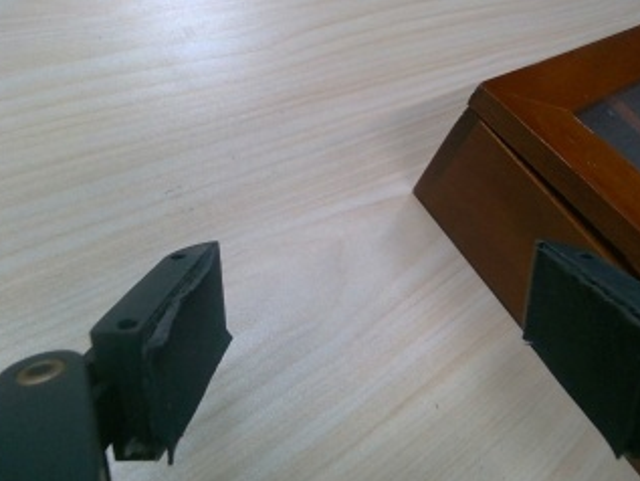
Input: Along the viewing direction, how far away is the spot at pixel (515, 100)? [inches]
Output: 5.8 inches.
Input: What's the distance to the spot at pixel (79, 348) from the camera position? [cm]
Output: 13.7 centimetres.
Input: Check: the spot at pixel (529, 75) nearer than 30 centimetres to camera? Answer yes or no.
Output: Yes.
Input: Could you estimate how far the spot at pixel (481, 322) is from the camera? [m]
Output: 0.171 metres.
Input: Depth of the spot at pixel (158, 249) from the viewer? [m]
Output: 0.158 metres.
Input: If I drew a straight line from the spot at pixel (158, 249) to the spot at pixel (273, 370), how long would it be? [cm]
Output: 6.0 centimetres.
